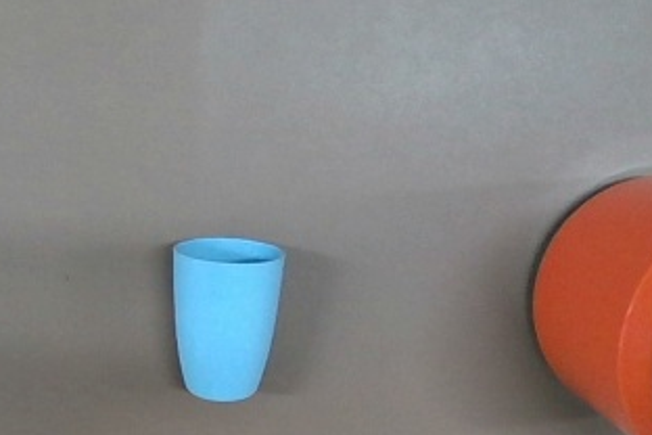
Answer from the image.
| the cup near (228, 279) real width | 7 centimeters |
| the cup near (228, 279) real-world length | 12 centimeters |
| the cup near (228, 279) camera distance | 55 centimeters |
